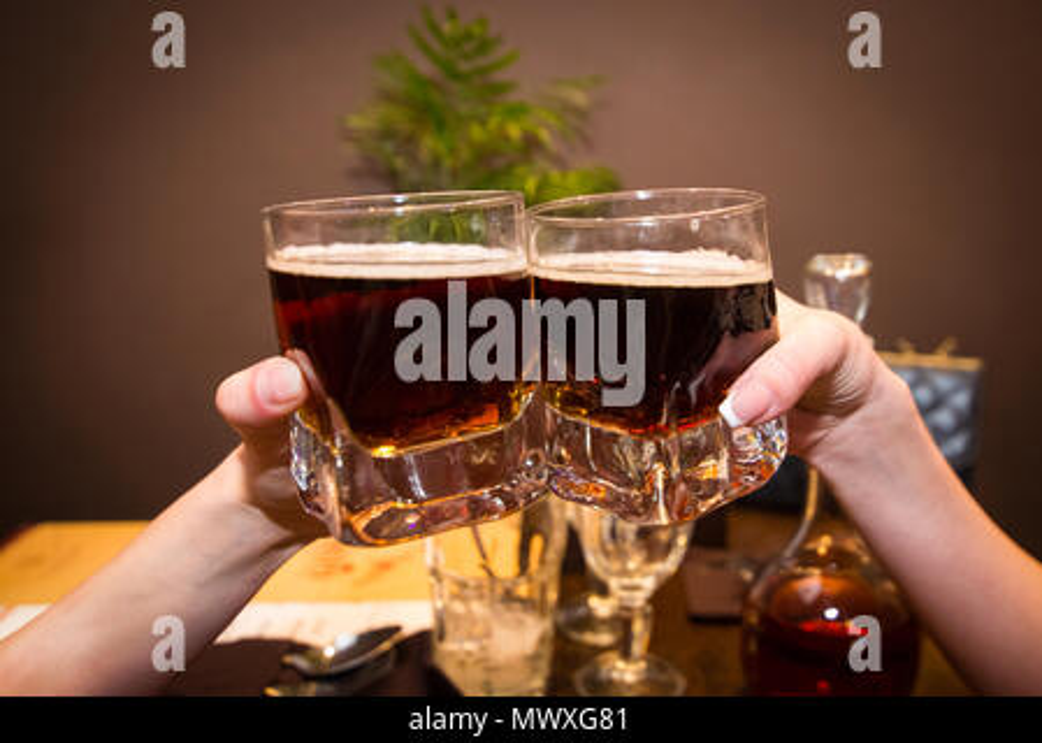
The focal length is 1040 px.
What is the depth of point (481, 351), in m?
0.366
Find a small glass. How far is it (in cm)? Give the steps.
Location: (497, 602)
Endpoints: (483, 695), (514, 514)
Size in pixels = sqrt((514 - 483)^2 + (695 - 514)^2) = 184 px
Physical size ≈ 9.7 cm
Depth = focal length * physical size / size in pixels = 1040 * 9.7 / 184 = 54.8 cm
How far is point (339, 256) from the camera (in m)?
0.357
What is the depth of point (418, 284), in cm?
35.3
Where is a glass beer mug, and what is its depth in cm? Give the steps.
Location: (407, 358)
Endpoints: (384, 196), (425, 535)
Size in pixels = sqrt((425 - 384)^2 + (535 - 196)^2) = 341 px
Physical size ≈ 11.9 cm
Depth = focal length * physical size / size in pixels = 1040 * 11.9 / 341 = 36.3 cm
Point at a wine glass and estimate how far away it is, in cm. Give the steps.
Location: (632, 597)
Endpoints: (630, 523), (632, 695)
Size in pixels = sqrt((632 - 630)^2 + (695 - 523)^2) = 172 px
Physical size ≈ 9.5 cm
Depth = focal length * physical size / size in pixels = 1040 * 9.5 / 172 = 57.4 cm
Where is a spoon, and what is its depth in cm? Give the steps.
Location: (337, 681)
Endpoints: (265, 695), (393, 667)
Size in pixels = sqrt((393 - 265)^2 + (695 - 667)^2) = 131 px
Physical size ≈ 6.7 cm
Depth = focal length * physical size / size in pixels = 1040 * 6.7 / 131 = 53.2 cm
